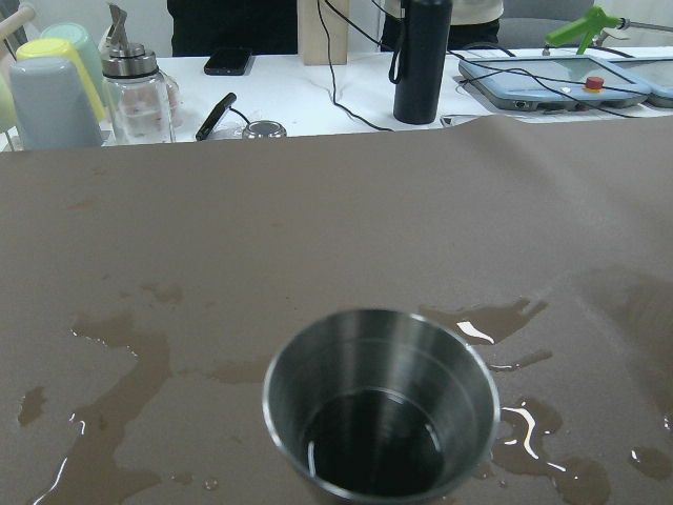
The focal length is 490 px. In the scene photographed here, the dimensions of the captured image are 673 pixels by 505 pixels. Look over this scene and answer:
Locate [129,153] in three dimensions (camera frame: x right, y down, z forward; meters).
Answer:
(-0.186, -0.092, 0.439)

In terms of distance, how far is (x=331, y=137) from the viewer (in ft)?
1.578

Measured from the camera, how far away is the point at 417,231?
1.162 feet

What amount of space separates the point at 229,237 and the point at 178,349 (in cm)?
10.5

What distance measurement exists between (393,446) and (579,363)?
0.565 feet

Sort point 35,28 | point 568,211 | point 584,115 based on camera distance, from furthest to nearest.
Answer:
point 584,115, point 35,28, point 568,211

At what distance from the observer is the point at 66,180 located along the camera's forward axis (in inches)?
15.64

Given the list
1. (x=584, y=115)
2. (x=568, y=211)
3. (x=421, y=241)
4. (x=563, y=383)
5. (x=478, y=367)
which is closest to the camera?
(x=478, y=367)

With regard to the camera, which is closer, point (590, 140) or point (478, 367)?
point (478, 367)

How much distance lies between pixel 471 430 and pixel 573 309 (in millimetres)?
218

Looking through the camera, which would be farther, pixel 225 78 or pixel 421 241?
pixel 225 78

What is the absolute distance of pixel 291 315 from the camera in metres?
0.281

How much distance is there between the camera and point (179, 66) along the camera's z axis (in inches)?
38.85

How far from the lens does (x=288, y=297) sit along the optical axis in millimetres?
294

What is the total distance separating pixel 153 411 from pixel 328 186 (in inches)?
9.16

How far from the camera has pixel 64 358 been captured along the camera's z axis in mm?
251

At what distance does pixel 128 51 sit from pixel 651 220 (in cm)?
47.8

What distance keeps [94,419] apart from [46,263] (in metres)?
0.135

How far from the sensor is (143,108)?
0.483 m

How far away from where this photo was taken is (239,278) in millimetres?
306

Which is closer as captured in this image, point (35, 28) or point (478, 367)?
point (478, 367)

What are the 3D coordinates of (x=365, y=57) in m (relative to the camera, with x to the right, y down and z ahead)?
(0.063, -0.441, 1.089)

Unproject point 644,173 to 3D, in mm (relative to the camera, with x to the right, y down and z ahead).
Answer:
(279, -75, 443)
